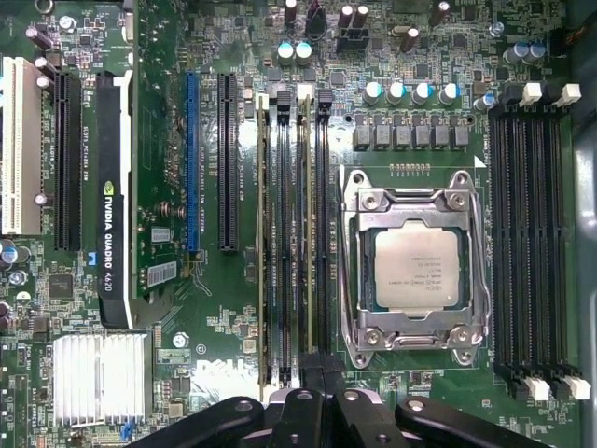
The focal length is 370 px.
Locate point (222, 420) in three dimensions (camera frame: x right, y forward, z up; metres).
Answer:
(-0.020, 0.097, -0.050)

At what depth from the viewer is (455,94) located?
19.0 cm

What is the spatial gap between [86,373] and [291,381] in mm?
100

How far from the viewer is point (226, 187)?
189mm

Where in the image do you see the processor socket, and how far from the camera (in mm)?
(414, 271), 187 mm

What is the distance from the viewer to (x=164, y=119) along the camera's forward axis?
148 mm

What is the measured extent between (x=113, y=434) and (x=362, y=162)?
0.625 feet

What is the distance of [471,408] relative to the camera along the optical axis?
0.194 metres

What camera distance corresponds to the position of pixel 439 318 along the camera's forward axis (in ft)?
0.616

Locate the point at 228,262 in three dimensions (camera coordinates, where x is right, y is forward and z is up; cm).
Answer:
(-3.6, 19.2, -1.7)

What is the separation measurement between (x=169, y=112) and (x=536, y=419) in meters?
0.239

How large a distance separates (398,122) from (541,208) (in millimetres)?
89

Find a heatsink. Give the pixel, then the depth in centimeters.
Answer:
(101, 378), 17.8 centimeters

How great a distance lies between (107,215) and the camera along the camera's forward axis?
122 millimetres

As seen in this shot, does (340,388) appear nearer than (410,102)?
Yes

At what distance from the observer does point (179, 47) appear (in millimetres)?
168

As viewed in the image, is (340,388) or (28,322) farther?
(28,322)

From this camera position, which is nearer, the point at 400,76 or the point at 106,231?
the point at 106,231

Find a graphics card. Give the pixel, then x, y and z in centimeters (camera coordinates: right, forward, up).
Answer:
(112, 187), at (-6.1, 12.2, 1.4)

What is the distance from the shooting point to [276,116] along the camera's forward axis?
190 mm
